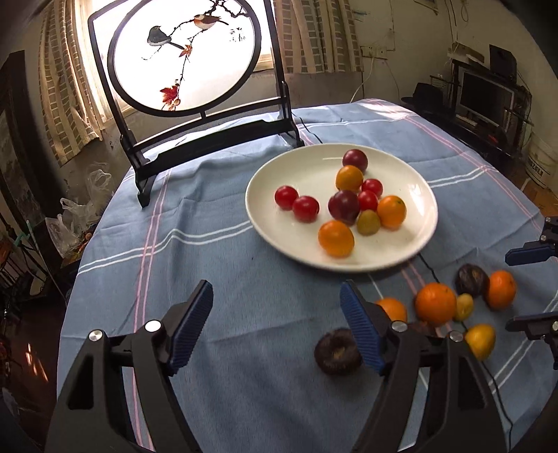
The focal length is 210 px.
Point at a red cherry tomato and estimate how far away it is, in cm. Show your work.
Location: (305, 208)
Edge pixels: (292, 205), (318, 213)
Size in the image = √((318 - 292)² + (213 - 205)²) = 27 px
Physical size ≈ 3.1 cm
Distance from the camera = focal length × physical size / size in the image = 210 × 3.1 / 27 = 24.1 cm
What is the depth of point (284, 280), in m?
0.216
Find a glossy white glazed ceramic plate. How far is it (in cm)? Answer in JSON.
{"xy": [423, 195], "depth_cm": 23.9}
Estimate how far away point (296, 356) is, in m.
0.159
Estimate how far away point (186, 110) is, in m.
0.342
